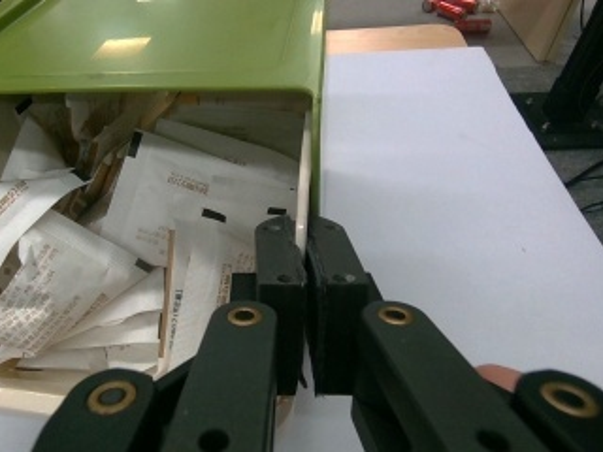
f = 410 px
For my depth test, please say which of the spot at (2, 153) and the green lid at (147, 48) is the farther object. Answer: That would be the spot at (2, 153).
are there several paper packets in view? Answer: yes, there are a bunch of them on the left.
Need the farther of the spot at (306, 85) and the spot at (545, 140) from the camera. Answer: The more distant is the spot at (545, 140).
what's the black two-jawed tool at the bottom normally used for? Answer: gripping and picking things up
distance the spot at (545, 140) and the sachets at (53, 262)
Roughly is fine. Answer: Approximately 146 cm.
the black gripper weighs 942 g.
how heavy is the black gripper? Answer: it weighs 942 g.
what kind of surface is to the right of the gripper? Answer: a plain white tabletop
what is distance of the sachets at (53, 262) to the camera
Roughly is fine. Answer: 12 cm from the camera.
